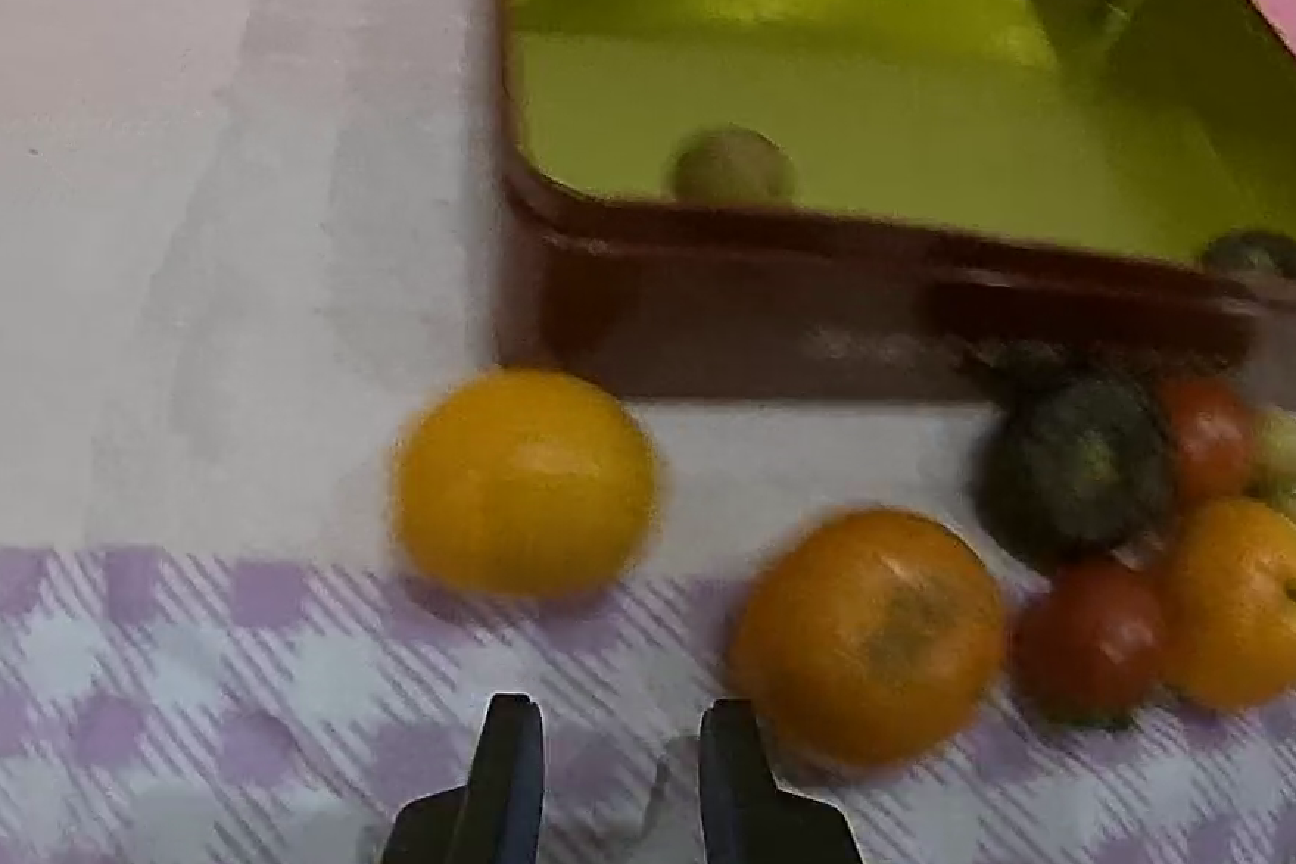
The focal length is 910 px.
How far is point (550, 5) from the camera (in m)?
0.22
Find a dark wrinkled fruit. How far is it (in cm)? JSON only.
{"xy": [1080, 465], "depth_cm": 15.1}
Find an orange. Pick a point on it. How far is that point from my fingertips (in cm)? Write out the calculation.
Where the fingertips would meet: pixel (612, 725), depth ≈ 13.1 cm
Orange: pixel (523, 484), depth ≈ 12.5 cm
Ahead = object depth - fingertip depth = 12.5 - 13.1 = -0.6 cm
Right of the fingertips ≈ -1.2 cm
Down from the fingertips ≈ -3.5 cm
Total distance = √(ahead² + right² + down²) = √((-0.6)² + (-1.2)² + (-3.5)²) = 3.7 cm
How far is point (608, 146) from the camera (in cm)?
19.5
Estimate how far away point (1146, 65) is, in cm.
25.4
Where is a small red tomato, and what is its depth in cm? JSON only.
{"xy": [1089, 651], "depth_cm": 13.8}
